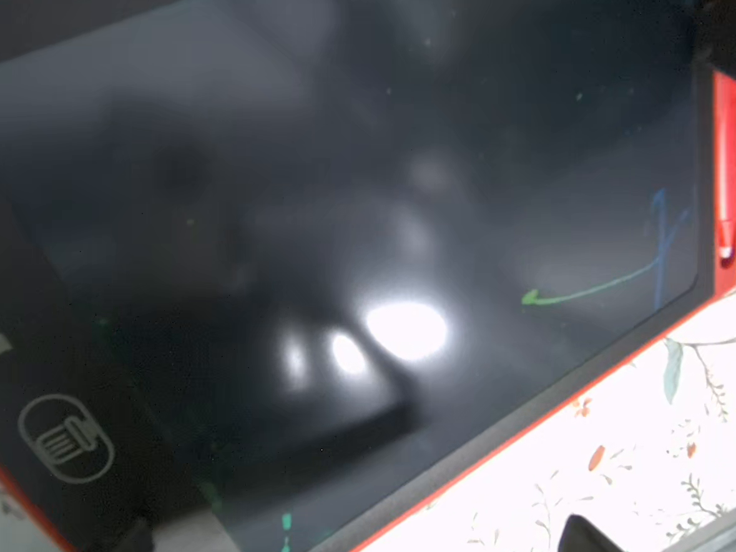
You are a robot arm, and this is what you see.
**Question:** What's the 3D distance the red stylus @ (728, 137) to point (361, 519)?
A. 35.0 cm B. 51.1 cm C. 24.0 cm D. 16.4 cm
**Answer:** D. 16.4 cm

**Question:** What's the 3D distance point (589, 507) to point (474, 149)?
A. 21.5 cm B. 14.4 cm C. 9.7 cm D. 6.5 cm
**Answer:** B. 14.4 cm

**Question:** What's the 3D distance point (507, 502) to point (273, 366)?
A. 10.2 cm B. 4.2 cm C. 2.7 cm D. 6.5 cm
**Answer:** A. 10.2 cm

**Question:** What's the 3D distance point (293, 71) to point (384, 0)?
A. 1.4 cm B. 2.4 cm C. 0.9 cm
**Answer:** B. 2.4 cm

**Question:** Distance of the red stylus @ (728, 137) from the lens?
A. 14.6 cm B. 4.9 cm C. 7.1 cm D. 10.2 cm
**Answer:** A. 14.6 cm

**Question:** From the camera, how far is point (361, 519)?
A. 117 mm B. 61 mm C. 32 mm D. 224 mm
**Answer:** A. 117 mm

